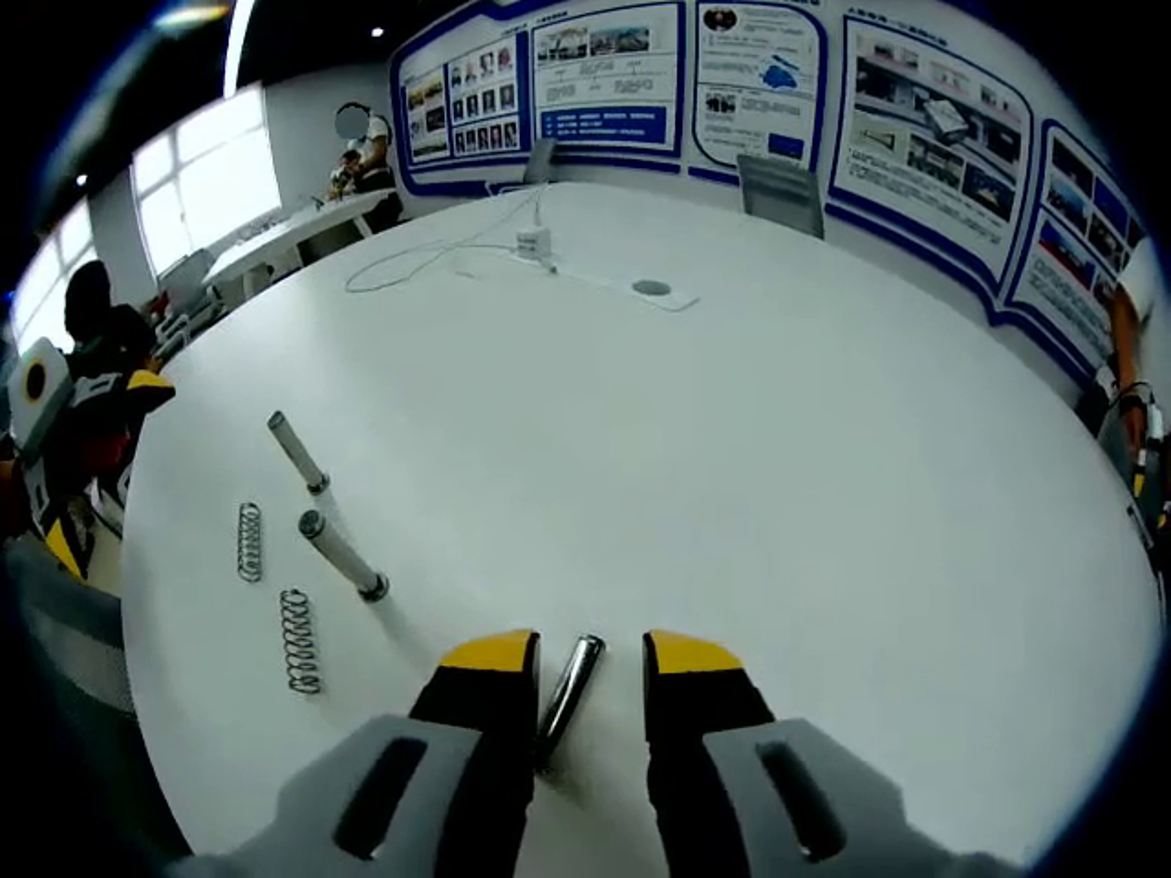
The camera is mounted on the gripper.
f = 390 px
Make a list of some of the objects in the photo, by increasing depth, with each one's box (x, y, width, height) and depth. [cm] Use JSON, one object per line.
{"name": "shiny metal rod", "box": [298, 510, 90, 92], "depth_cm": 11.2}
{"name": "metal spring", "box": [280, 589, 42, 106], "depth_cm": 11.7}
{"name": "shiny metal rod", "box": [534, 635, 72, 137], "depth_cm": 13.3}
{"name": "shiny metal rod", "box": [267, 412, 62, 84], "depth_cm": 18.7}
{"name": "white power adapter", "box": [516, 225, 37, 46], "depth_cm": 40.2}
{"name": "gray chair", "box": [737, 154, 88, 86], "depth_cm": 100.1}
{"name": "gray chair", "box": [521, 137, 35, 50], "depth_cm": 196.4}

